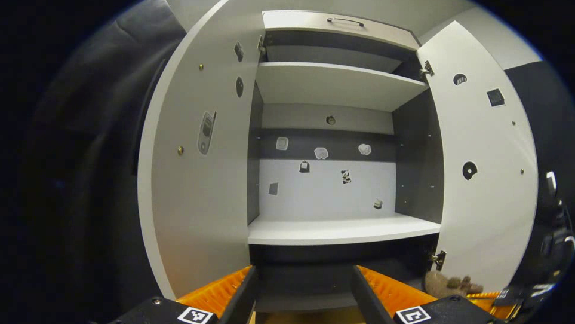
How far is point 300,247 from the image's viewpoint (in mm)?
558

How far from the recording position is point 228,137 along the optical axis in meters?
0.253

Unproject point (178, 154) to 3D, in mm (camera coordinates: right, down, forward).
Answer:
(-86, -9, 133)

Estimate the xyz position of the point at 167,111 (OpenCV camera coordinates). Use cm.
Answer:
(-8.6, -4.4, 11.3)

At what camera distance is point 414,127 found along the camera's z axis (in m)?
0.493

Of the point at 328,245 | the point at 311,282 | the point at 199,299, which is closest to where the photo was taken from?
the point at 199,299

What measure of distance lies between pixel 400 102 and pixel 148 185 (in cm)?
69.3

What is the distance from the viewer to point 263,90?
55.6 cm

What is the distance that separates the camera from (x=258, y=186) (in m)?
0.595

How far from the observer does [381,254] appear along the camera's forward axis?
0.539 meters

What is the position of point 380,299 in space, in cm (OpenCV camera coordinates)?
(5.3, 8.9, 7.3)

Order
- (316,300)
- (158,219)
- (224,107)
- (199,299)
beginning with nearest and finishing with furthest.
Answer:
1. (199,299)
2. (158,219)
3. (224,107)
4. (316,300)

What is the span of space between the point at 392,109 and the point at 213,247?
0.719 metres

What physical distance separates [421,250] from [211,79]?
0.610m

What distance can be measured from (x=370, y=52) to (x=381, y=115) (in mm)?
269

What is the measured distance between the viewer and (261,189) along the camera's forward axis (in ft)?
1.963

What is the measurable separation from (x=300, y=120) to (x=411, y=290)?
0.605 metres

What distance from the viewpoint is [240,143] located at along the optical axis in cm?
31.2

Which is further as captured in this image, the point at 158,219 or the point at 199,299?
the point at 158,219

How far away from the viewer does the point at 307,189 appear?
0.599 m

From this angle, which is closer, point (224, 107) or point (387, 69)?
point (224, 107)

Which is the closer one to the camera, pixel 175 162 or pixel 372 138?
pixel 175 162

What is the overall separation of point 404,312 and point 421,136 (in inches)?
21.81
